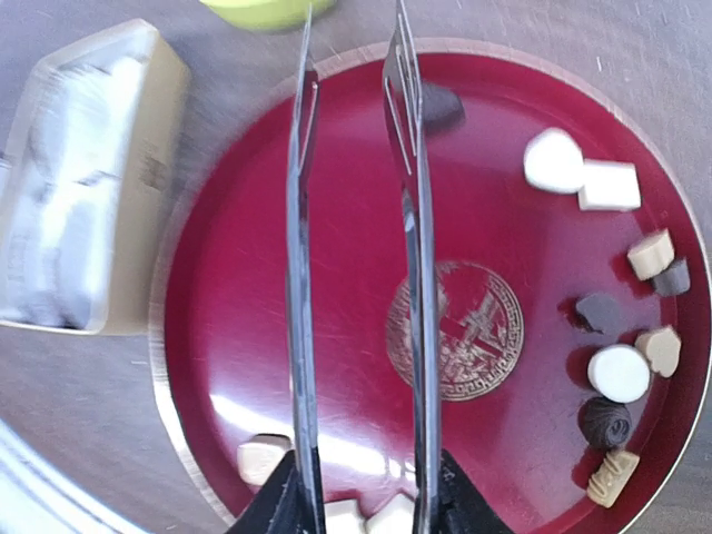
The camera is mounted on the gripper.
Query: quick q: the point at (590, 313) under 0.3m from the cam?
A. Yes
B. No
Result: A
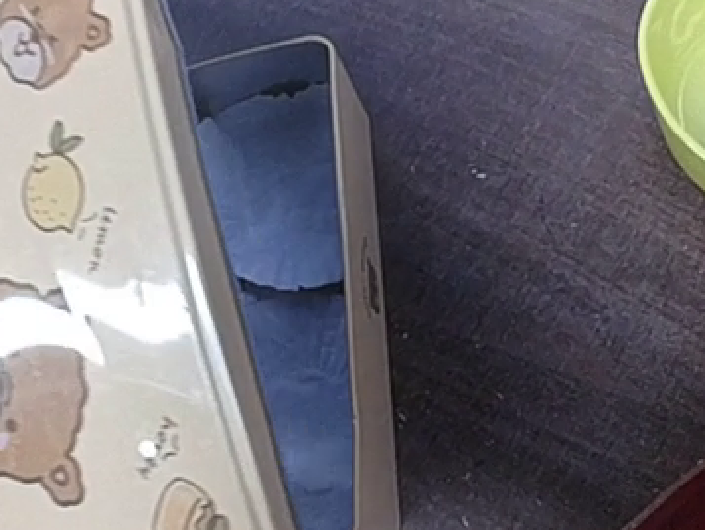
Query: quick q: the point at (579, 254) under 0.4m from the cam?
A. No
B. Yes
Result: B
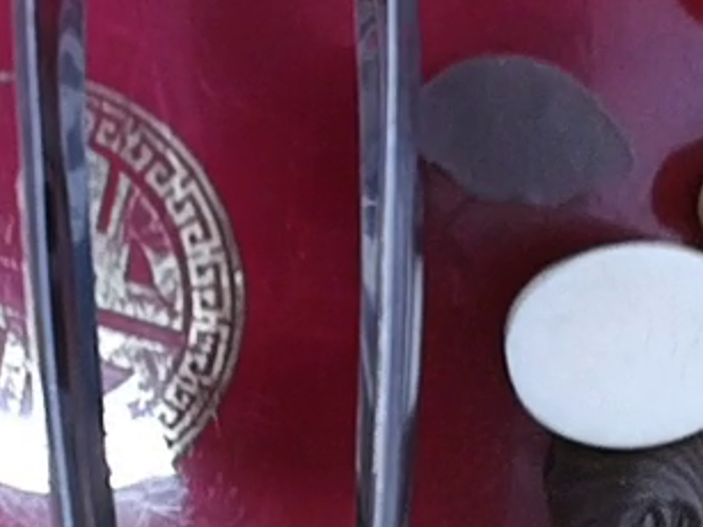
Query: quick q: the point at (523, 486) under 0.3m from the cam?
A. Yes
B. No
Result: A
